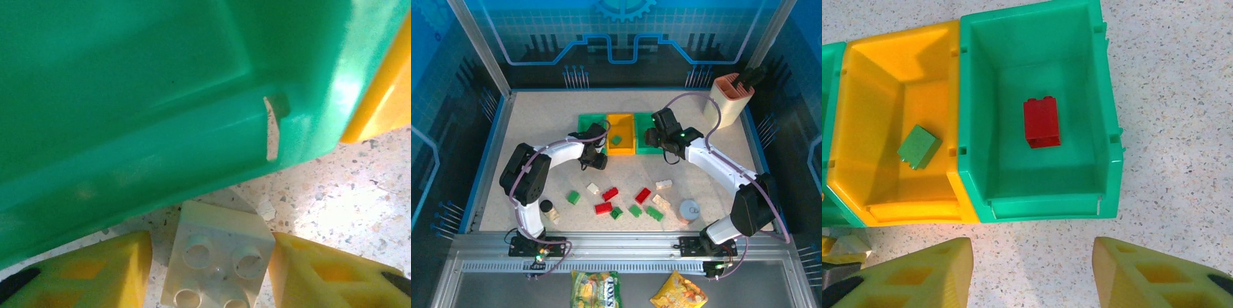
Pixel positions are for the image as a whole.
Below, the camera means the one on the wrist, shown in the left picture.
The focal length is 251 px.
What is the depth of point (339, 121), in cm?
4.7
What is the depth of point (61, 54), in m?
0.08
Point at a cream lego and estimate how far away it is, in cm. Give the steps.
Location: (219, 258)
Edges: (172, 250), (265, 272)
Apparent size = √((265 - 172)² + (272 - 250)²) = 96 px
Physical size ≈ 3.1 cm
Depth = focal length × physical size / apparent size = 251 × 3.1 / 96 = 8.1 cm
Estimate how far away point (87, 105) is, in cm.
8.6
